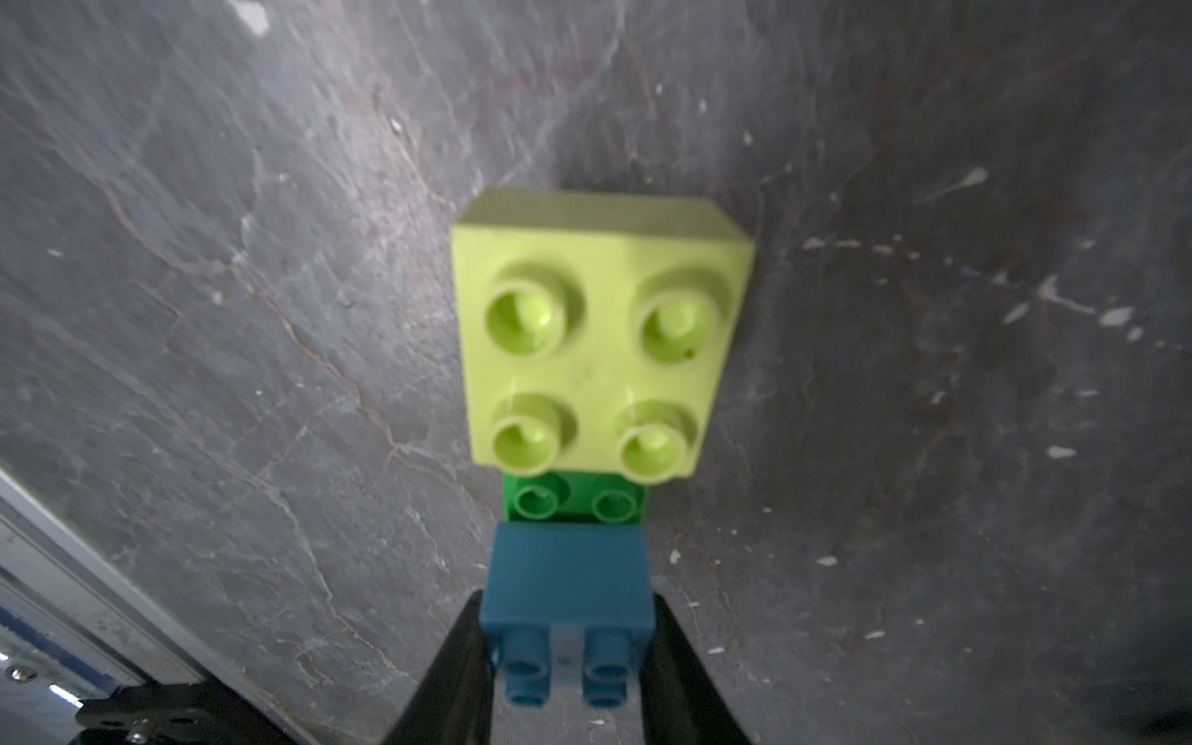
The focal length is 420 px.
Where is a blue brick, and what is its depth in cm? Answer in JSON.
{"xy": [568, 598], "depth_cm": 8.1}
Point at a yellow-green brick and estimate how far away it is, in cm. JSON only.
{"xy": [602, 283], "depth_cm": 4.9}
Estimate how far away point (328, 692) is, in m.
0.190
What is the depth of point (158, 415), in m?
0.107
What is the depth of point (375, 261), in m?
0.085
